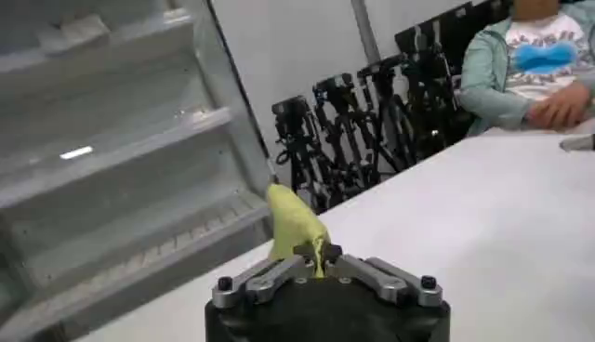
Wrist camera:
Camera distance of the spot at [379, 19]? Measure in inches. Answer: Approx. 74.9 inches
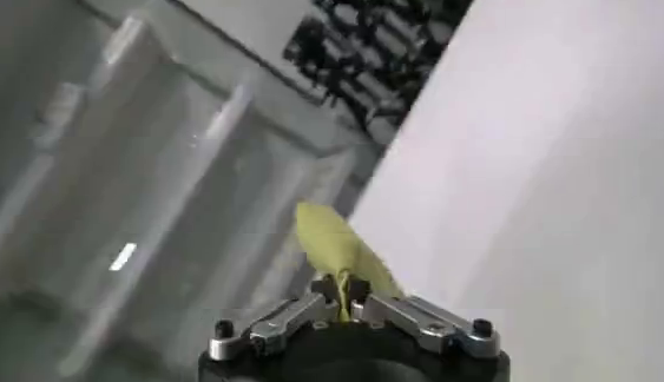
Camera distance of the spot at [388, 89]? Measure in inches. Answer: Approx. 48.6 inches
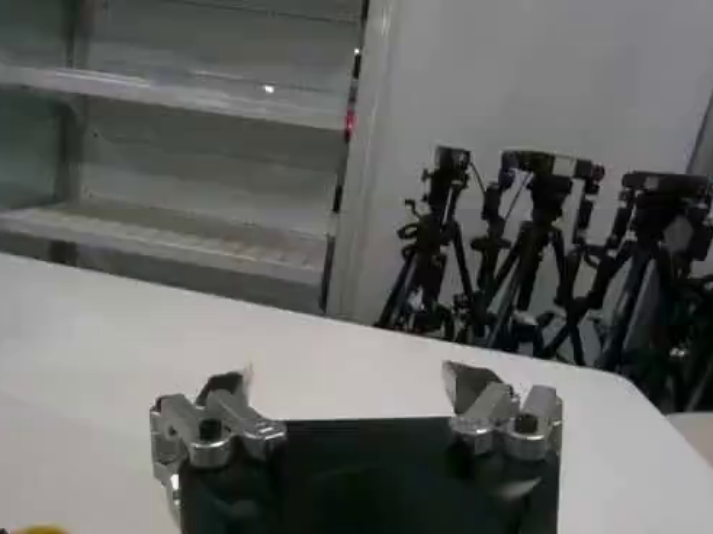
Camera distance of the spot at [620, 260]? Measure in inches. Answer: Approx. 50.9 inches
